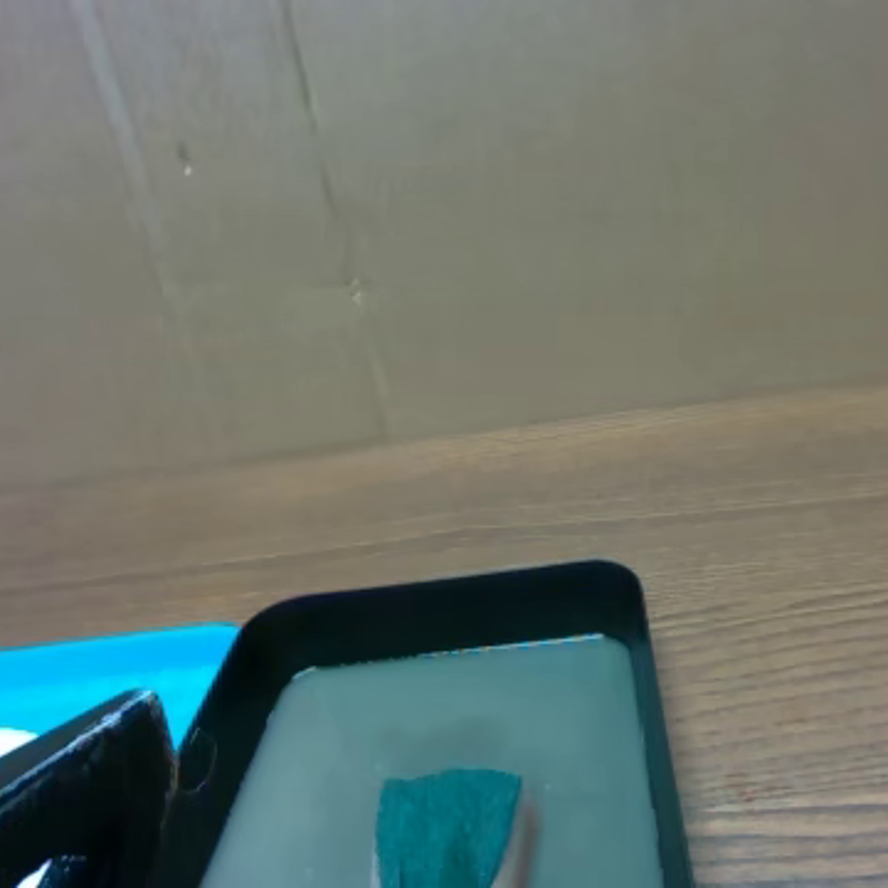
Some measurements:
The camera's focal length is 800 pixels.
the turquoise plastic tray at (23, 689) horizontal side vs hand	left
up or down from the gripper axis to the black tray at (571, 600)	down
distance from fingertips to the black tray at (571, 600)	28.7 centimeters
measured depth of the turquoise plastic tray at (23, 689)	41.6 centimeters
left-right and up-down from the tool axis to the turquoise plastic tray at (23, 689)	27.8 centimeters left, 22.0 centimeters down
